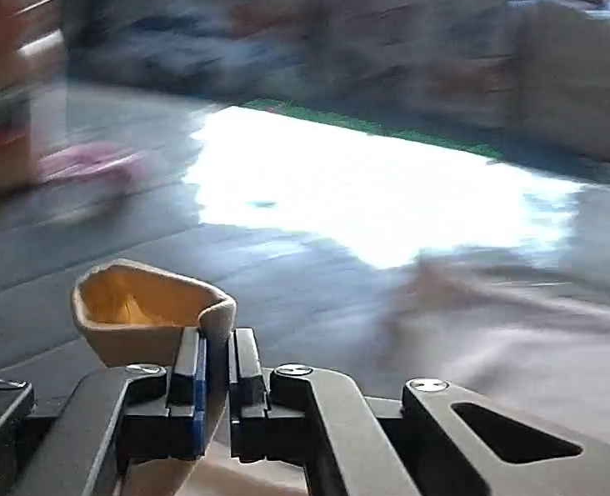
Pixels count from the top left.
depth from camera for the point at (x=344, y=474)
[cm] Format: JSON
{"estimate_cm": 7.5}

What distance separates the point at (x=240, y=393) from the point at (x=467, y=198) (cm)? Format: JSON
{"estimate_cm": 45.8}

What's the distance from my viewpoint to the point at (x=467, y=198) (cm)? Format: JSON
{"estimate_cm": 53.7}

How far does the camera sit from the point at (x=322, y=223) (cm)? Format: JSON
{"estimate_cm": 44.4}

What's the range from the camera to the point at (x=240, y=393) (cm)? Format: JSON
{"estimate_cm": 11.2}

